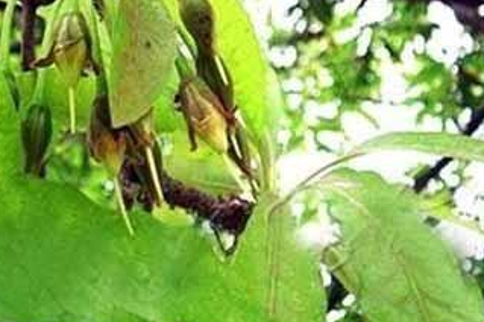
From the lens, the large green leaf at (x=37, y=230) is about 51 centimeters away.
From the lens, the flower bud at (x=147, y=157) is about 52 centimeters away.
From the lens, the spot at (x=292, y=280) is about 56 centimeters away.
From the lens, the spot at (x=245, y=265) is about 55 centimeters away.
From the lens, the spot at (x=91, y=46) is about 52 centimeters away.
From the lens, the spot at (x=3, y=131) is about 52 centimeters away.
